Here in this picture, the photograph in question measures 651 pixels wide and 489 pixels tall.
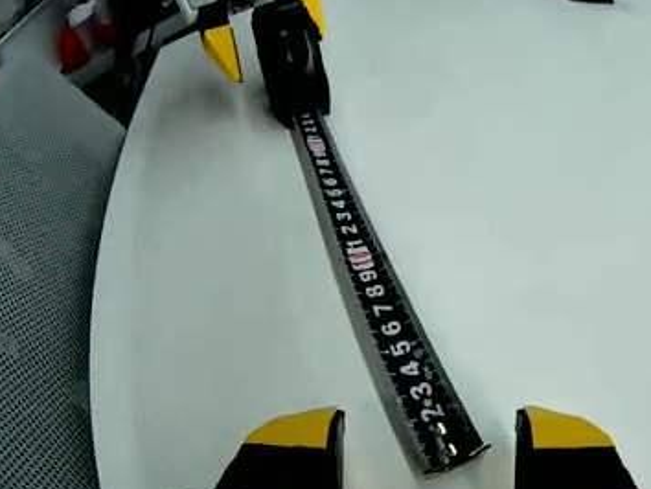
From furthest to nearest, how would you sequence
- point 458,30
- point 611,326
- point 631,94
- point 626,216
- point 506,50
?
point 458,30 → point 506,50 → point 631,94 → point 626,216 → point 611,326

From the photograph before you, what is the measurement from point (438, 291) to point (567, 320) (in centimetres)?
6.2

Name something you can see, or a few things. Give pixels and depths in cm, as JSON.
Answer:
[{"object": "case", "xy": [291, 59], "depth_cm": 26.1}, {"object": "numbered blade", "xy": [372, 284], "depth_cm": 18.2}]

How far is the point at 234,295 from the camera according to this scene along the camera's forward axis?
0.207 metres

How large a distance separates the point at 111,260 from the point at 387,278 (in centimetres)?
20.7

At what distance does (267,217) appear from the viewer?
239 mm

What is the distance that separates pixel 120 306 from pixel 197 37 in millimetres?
488

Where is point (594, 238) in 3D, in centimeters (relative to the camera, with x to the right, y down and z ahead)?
(13.4, -0.1, 16.2)

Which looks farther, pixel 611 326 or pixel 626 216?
pixel 626 216

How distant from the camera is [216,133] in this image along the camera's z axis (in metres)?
0.328

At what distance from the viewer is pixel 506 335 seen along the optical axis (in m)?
0.152

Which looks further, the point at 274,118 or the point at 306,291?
the point at 274,118

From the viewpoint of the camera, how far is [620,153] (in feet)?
0.621

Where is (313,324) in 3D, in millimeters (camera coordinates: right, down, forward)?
(-7, 38, 183)

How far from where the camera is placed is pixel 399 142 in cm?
25.2

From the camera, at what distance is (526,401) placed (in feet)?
0.435

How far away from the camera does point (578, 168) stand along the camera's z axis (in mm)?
193

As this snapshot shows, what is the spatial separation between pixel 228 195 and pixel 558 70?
284 millimetres
